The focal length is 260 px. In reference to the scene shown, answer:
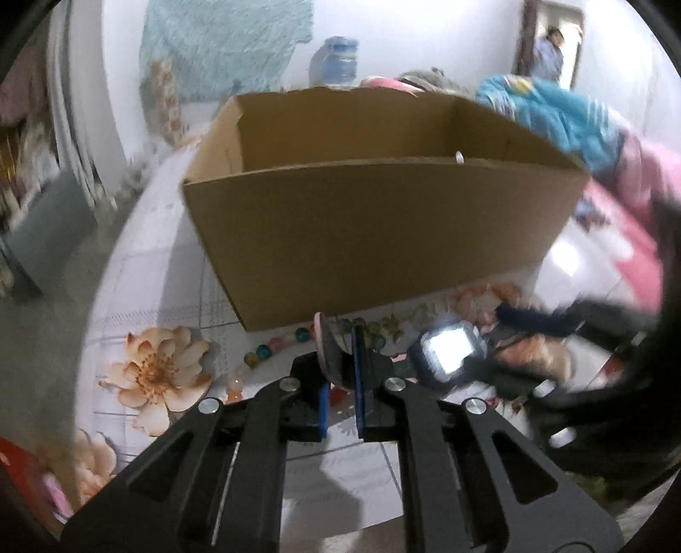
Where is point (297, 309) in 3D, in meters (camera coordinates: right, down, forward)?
(-0.029, 0.025, 0.165)

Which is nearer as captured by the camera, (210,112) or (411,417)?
(411,417)

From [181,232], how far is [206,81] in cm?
198.2

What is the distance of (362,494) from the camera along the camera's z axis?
0.342ft

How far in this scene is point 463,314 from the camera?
18.6 centimetres

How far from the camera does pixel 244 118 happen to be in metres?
0.248

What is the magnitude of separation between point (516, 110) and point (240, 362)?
0.848m

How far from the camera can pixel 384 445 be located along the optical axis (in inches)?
4.93

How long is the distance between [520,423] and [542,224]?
15.5cm

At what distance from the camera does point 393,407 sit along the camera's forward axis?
0.237ft

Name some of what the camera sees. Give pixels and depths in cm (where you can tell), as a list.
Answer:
- strap (330,353)
- box (375,238): 13.3 cm
- watch (449,353): 14.7 cm

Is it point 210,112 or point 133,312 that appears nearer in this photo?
point 133,312

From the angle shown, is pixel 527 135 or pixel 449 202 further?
pixel 527 135

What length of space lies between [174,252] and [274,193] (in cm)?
18.2

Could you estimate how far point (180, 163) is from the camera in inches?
14.21

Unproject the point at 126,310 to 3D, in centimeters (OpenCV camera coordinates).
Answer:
(-19.0, 3.5, 16.9)

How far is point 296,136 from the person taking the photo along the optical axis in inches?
11.31

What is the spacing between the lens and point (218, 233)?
0.107m
